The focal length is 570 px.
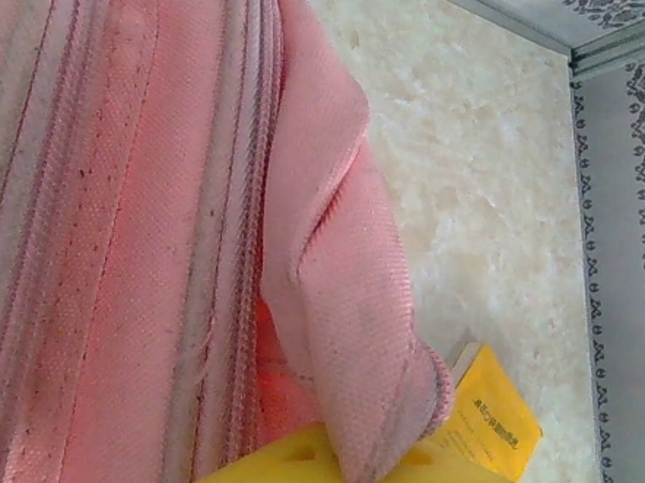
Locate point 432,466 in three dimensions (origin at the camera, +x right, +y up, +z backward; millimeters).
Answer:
(15, -30, -75)

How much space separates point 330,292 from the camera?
8.2 centimetres

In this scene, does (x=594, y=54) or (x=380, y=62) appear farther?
(x=594, y=54)

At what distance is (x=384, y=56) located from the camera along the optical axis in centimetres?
55.0

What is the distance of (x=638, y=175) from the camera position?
760 mm

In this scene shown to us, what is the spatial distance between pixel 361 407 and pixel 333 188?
0.03 m

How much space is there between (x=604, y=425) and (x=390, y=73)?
0.57 metres

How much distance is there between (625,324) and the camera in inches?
29.74

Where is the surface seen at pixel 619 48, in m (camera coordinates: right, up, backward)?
(0.416, 0.270, -0.775)

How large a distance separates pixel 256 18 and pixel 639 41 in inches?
32.05

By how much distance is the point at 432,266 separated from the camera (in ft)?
1.81

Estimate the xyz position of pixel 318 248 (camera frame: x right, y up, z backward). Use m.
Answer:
(0.000, -0.001, -0.086)

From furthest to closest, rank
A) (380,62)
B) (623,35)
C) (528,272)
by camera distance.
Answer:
(623,35)
(528,272)
(380,62)

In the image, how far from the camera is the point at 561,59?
0.75m

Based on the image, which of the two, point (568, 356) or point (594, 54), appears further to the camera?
point (594, 54)

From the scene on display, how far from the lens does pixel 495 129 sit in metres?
0.64

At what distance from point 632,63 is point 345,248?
85.6 centimetres

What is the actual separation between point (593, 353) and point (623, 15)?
44.8cm

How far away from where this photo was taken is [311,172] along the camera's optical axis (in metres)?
0.09

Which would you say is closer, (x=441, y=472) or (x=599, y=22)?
(x=441, y=472)

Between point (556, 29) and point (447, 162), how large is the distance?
0.32m

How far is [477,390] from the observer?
1.789ft

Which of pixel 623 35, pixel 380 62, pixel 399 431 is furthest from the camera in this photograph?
pixel 623 35
